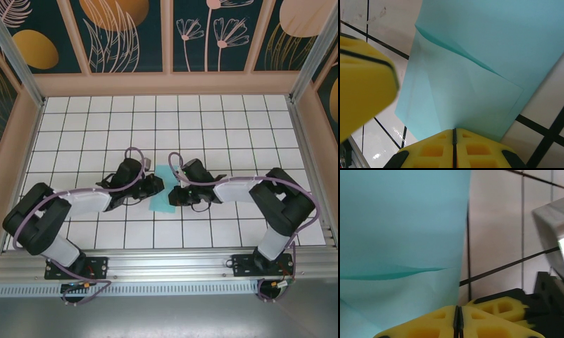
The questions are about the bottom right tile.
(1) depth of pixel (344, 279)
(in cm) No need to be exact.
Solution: Close to 10 cm.
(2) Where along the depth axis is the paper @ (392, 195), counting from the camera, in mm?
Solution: Maybe 111 mm.
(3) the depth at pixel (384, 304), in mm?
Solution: Roughly 115 mm.
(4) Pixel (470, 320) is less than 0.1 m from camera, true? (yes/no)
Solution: yes
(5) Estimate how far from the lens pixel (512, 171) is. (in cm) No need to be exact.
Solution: Maybe 20 cm.
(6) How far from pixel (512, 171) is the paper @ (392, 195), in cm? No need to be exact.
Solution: Close to 15 cm.
